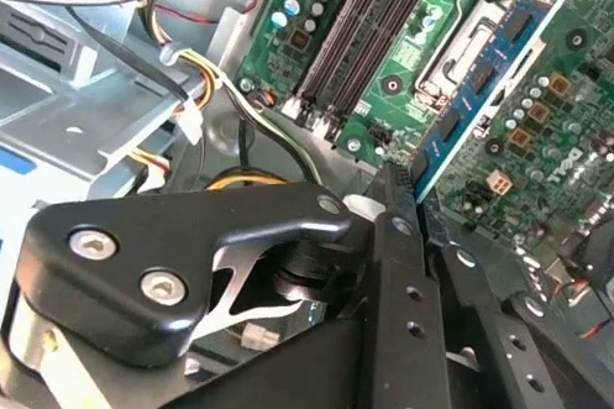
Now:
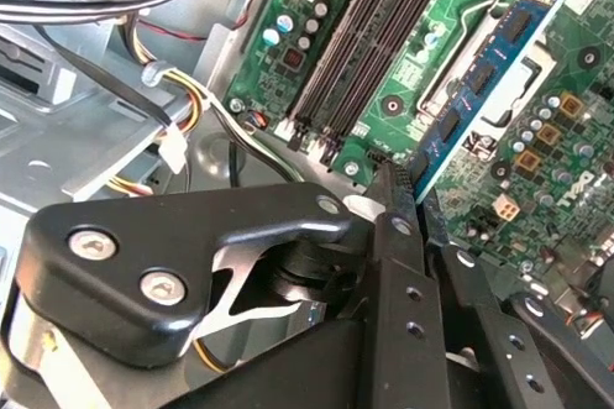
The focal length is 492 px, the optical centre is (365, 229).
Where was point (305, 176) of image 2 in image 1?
[311, 153]
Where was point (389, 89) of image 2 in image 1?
[389, 70]
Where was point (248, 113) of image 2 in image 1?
[258, 92]
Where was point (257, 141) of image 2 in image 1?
[266, 119]
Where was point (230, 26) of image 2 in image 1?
[240, 10]
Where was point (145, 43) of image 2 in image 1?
[162, 25]
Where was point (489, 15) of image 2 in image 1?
out of view
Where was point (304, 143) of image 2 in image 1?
[309, 121]
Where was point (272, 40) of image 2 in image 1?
[280, 22]
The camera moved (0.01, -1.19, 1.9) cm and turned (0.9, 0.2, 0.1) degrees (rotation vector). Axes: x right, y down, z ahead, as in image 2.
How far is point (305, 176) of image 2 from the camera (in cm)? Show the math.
Same point in image 1: (311, 153)
Lens distortion: small
Without the rotation = (311, 153) rotated by (-0.9, -0.2, -0.1) degrees = (309, 161)
Disparity in y = 161 − 176 = -15 px
Pixels from centre = 161 − 229 = -68 px
Depth = (focal length × move down − pixels from centre × move ahead) / disparity = (492 × (-1.19) − (-68) × 1.9) / (-15) = (-585.48 − (-129.2)) / (-15) = -456.28 / (-15) = 30.4 cm
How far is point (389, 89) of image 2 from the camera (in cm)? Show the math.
Same point in image 1: (389, 70)
Lens distortion: small
Without the rotation = (389, 70) rotated by (-0.9, -0.2, -0.1) degrees = (387, 78)
Disparity in y = 78 − 89 = -11 px
Pixels from centre = 78 − 229 = -151 px
Depth = (focal length × move down − pixels from centre × move ahead) / disparity = (492 × (-1.19) − (-151) × 1.9) / (-11) = (-585.48 − (-286.9)) / (-11) = -298.58 / (-11) = 27.1 cm
